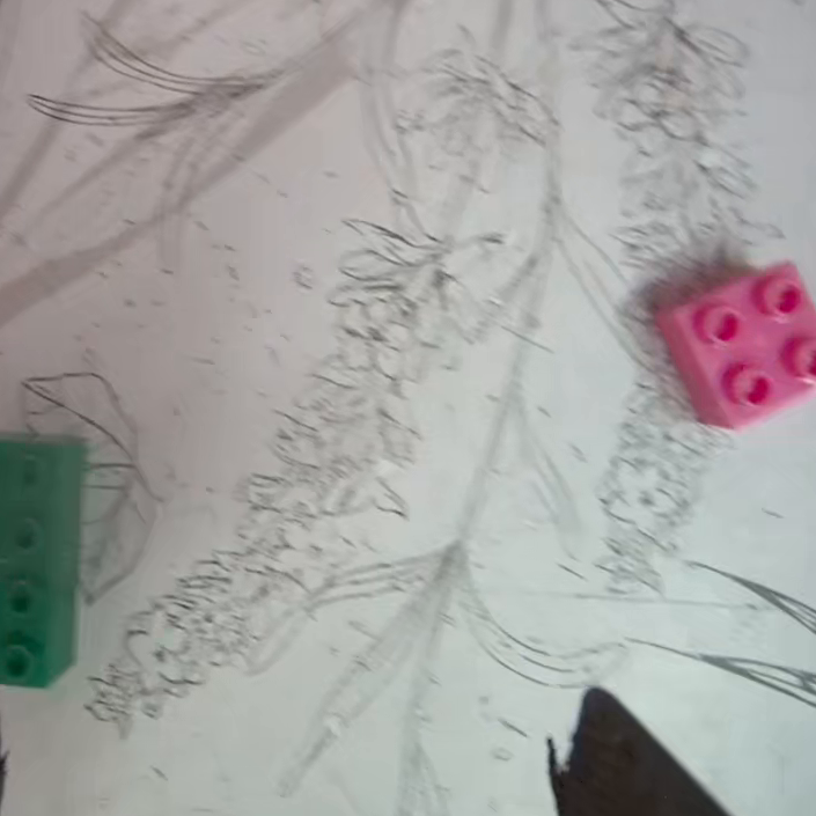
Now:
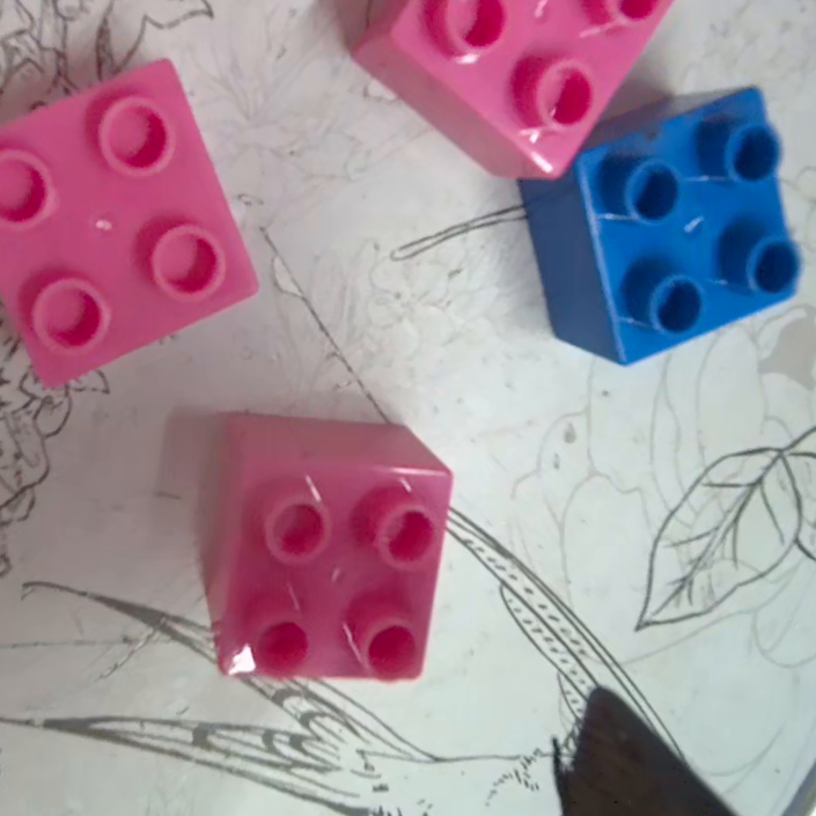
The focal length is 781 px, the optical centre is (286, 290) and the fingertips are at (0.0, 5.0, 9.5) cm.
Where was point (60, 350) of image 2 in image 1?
[749, 405]
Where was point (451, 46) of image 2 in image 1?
out of view
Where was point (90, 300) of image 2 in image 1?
[763, 379]
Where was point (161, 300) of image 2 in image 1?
[799, 380]
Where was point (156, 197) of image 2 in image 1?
[792, 328]
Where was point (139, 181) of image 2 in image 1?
[784, 320]
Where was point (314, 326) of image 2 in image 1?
out of view
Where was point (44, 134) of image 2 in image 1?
[734, 298]
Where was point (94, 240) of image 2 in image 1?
[761, 350]
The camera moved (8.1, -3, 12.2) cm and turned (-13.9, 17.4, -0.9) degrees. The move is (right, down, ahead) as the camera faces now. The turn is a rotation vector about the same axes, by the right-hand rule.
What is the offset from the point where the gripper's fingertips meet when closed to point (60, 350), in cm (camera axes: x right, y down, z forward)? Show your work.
In image 1: (749, 405)
Lens distortion: small
With the camera's turn undone = (749, 405) rotated by (13.9, -17.4, 0.9) degrees = (467, 215)
Parallax in x = 467 − 60 = 407 px
Pixels from centre = 467 − 286 = 181 px
Depth = (focal length × move right − pixels from centre × move ahead) / parallax = (781 × 8.1 − 181 × 12.2) / 407 = (6326.1 − 2208.2) / 407 = 4117.9 / 407 = 10.1 cm
Right of the camera = (x − centre x) × depth / focal length = (60 − 286) × 10.1 / 781 = -2.9 cm
Down from the camera = (y − centre y) × depth / focal length = (350 − 290) × 10.1 / 781 = 0.8 cm
From the fingertips = (right, down, depth) − fingertips = (-2.9, 0.8, 10.1) − (0.0, 5.0, 9.5) = (-2.9, -4.2, 0.6) cm
Would closing now pinch that exact spot? no
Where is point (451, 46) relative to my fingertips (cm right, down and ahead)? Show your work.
In image 1: out of view, so can't triangulate
Estimated depth ≈ 10.4 cm
Right of the camera ≈ 2.2 cm
Down from the camera ≈ -3.0 cm
From the fingertips = (right, down, depth) − fingertips = (2.2, -3.0, 10.4) − (0.0, 5.0, 9.5) = (2.2, -8.0, 0.9) cm
Would closing now pinch that exact spot? no
